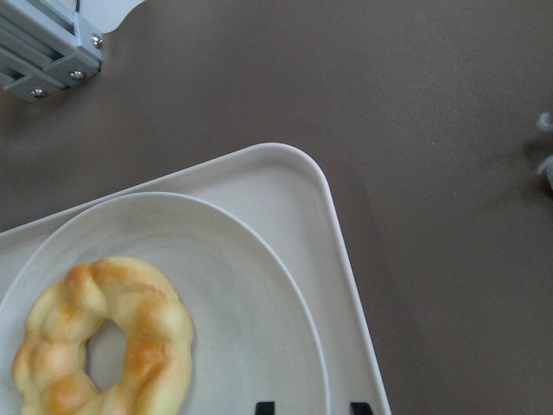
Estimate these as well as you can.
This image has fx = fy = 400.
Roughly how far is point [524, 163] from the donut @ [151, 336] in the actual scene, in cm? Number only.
19.7
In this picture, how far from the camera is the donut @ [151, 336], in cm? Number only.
19.5
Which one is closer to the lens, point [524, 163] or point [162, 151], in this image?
point [524, 163]
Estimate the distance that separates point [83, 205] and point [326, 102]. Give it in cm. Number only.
16.0
